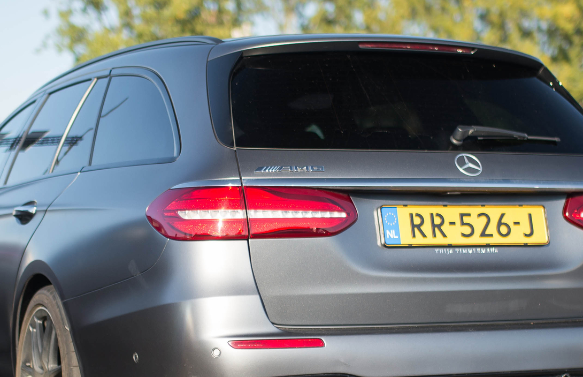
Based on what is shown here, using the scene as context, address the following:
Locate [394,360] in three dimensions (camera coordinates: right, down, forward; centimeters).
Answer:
(32, 53, 369)

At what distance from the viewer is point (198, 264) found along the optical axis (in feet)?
11.9

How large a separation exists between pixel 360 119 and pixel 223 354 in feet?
3.11

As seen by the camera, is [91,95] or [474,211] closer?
[474,211]

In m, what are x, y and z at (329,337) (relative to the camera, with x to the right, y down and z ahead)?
(0.12, 0.46, 3.65)

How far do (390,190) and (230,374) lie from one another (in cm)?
78

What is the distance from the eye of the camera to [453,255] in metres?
3.85

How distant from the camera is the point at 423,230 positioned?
383 centimetres

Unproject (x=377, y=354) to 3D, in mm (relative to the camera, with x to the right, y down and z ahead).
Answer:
(267, 514, 3674)

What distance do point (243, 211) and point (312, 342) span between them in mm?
454

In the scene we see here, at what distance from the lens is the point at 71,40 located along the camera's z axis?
45931 millimetres

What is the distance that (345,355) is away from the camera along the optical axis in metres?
3.64

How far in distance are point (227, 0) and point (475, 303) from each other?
149 feet

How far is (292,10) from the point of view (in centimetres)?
4973

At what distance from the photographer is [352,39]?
4.17 metres

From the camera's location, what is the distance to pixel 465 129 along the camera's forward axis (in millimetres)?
4053

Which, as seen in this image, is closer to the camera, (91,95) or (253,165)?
(253,165)

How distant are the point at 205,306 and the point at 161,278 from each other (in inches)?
7.7

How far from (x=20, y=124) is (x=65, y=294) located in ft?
6.02

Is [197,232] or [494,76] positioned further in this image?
[494,76]

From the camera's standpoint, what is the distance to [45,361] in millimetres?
4495
